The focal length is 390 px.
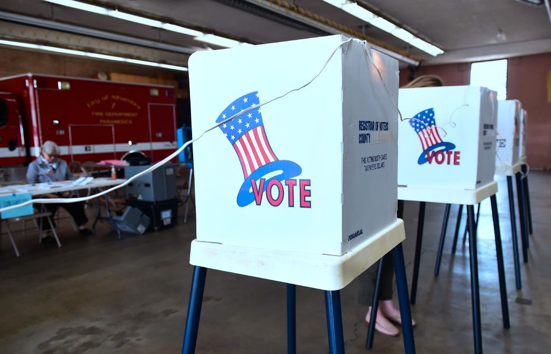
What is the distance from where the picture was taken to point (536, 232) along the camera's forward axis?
4.73m

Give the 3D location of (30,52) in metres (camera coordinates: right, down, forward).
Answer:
(-6.12, -3.10, 9.77)

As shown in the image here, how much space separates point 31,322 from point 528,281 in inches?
149

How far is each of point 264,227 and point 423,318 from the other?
2.08 metres

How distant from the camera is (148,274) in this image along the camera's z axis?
142 inches

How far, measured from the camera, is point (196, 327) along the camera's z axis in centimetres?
102

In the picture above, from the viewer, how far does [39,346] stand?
7.89 feet

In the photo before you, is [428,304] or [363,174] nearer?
[363,174]

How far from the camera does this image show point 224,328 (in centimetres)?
254

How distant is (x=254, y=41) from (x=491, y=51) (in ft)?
23.6

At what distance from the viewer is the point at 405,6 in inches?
304

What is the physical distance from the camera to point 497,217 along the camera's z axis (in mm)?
2117

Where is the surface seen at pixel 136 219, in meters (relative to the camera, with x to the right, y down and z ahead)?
(-1.81, 0.55, 5.08)

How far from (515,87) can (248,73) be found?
13.6 meters

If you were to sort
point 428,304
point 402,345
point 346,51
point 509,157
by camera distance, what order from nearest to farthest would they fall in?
1. point 346,51
2. point 402,345
3. point 428,304
4. point 509,157

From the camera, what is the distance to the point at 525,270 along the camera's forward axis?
3.43 meters

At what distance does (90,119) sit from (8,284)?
5.17 metres

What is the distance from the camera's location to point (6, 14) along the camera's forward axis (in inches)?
242

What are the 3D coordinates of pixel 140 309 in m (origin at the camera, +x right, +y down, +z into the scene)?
(-0.99, 0.98, 2.88)

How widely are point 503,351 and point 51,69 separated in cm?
1132

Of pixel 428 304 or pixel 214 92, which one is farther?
pixel 428 304

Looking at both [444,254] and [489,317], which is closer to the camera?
[489,317]

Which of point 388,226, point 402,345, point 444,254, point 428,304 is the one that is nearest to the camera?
point 388,226
